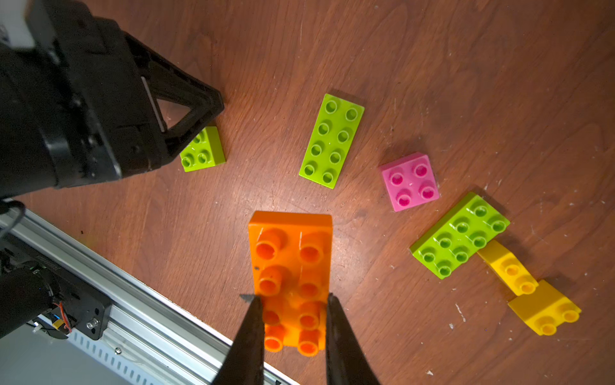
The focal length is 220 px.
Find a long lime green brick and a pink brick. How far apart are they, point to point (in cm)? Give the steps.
Long lime green brick: pixel (340, 114), depth ≈ 16.3 cm
Pink brick: pixel (408, 178), depth ≈ 15.4 cm
Difference across the image ≈ 6.5 cm
Depth difference = 16.3 - 15.4 = 0.9 cm
Total distance = √(difference across the image² + depth difference²) = √(6.5² + 0.9²) = 6.6 cm
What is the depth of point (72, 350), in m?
0.31
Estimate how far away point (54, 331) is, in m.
0.29
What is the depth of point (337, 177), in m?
0.17
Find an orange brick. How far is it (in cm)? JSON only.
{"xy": [289, 238], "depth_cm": 8.4}
